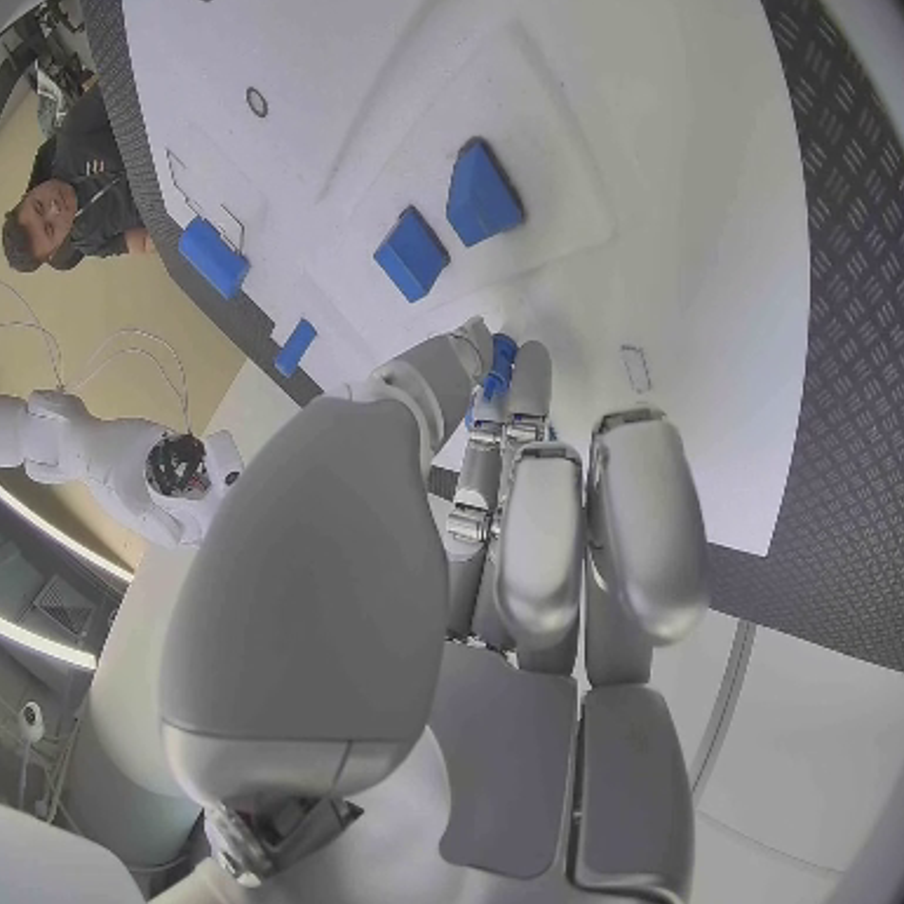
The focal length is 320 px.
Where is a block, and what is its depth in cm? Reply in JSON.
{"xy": [409, 254], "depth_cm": 9.9}
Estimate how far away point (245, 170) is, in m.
0.136
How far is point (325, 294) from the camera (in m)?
0.196
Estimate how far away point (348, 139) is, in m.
0.090
